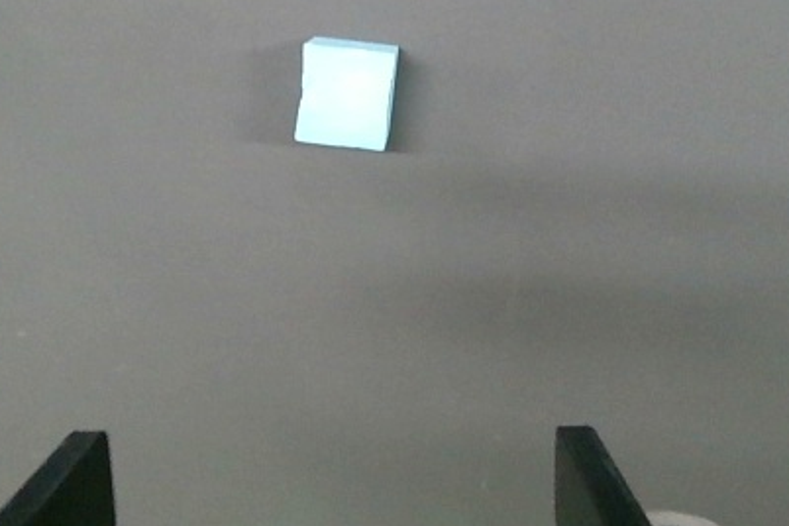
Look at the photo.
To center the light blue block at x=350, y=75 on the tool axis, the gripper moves 1.2 cm left and 10.6 cm up.
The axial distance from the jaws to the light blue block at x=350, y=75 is 31.8 cm.
